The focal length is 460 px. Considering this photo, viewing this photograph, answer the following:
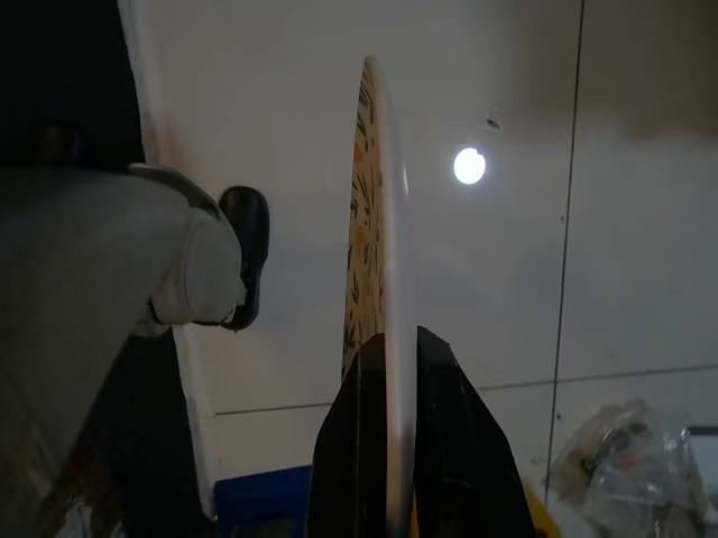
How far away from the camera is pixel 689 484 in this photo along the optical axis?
0.672 meters

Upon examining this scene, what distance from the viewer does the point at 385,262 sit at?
0.084m

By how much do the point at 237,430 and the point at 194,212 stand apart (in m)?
0.540

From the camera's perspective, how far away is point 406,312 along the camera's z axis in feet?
0.266

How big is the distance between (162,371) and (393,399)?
0.667 meters

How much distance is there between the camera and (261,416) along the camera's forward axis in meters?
0.699

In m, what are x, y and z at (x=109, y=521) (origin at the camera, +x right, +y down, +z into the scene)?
(-0.365, 0.382, 0.652)

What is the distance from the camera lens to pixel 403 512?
67mm

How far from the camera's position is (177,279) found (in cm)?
26.1

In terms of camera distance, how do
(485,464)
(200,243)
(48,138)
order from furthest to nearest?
1. (48,138)
2. (200,243)
3. (485,464)

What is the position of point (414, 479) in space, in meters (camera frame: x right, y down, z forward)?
(0.009, 0.035, 0.072)

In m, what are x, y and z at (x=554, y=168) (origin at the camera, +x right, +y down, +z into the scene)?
(0.290, -0.136, 0.673)

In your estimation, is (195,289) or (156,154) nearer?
(195,289)

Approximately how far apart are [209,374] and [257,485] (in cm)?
20.1

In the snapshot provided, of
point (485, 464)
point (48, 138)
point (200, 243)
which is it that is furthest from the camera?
point (48, 138)

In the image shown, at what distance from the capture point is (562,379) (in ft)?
2.413

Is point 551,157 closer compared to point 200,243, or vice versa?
point 200,243

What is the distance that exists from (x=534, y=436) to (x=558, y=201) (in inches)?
15.34

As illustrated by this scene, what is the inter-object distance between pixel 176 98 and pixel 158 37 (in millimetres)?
73

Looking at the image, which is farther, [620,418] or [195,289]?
[620,418]

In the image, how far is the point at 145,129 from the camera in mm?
584

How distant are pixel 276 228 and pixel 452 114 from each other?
294 millimetres

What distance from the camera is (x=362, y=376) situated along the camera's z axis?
0.078 meters
